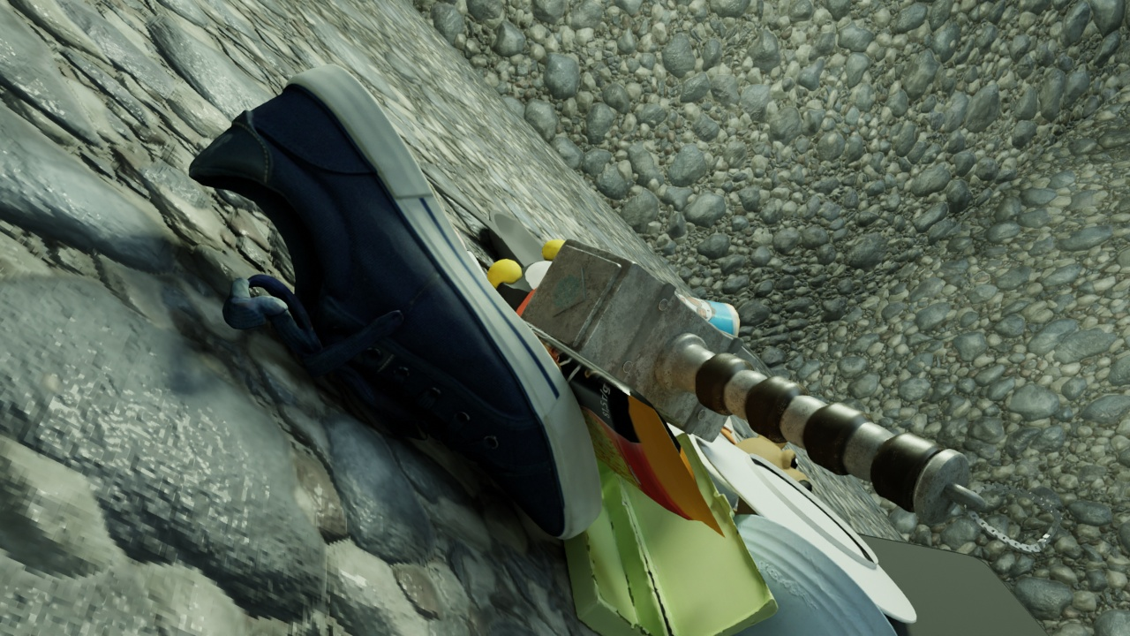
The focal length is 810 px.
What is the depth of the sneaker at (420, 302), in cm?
42.9
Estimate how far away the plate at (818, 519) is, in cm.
63.2
